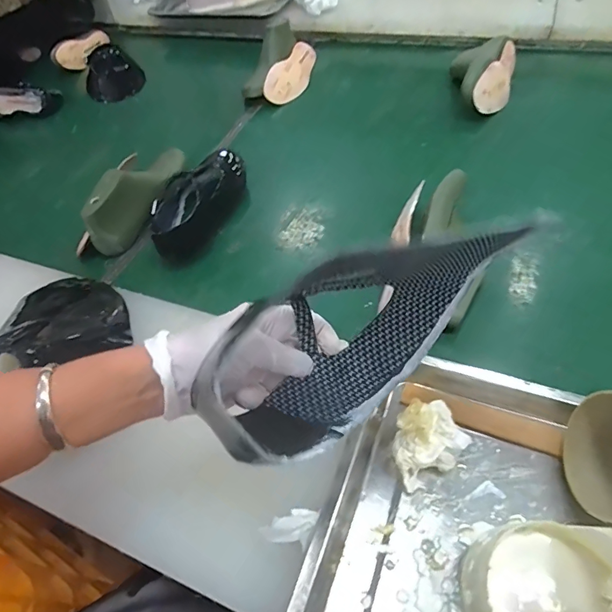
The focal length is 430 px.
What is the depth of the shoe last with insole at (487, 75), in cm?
79.8
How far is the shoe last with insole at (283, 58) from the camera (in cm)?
92.3
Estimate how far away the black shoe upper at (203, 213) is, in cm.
67.1
